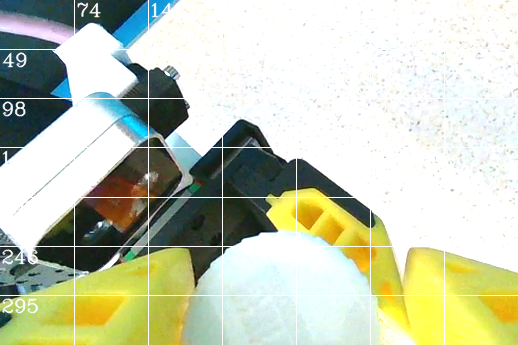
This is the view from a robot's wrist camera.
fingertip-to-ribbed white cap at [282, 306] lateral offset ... 3 mm to the left
